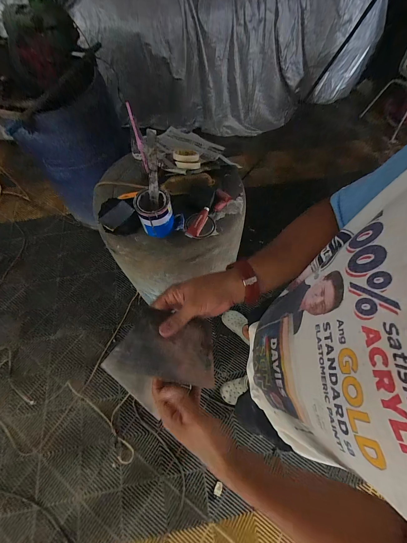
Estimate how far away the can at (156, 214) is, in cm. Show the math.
Edge pixels: (159, 189), (159, 238)
Physical span ≈ 15.2 cm
Span in the image = 238 − 189 = 49 px
Focal length ≈ 230 px
Distance = focal length × physical span / span in the image = 230 × 15.2 / 49 = 71.3 cm
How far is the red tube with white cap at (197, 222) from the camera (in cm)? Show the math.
Edge pixels: (205, 207), (189, 237)
Physical span ≈ 11.5 cm
Span in the image = √((205 − 189)² + (237 − 207)²) = 34 px
Distance = focal length × physical span / span in the image = 230 × 11.5 / 34 = 77.8 cm
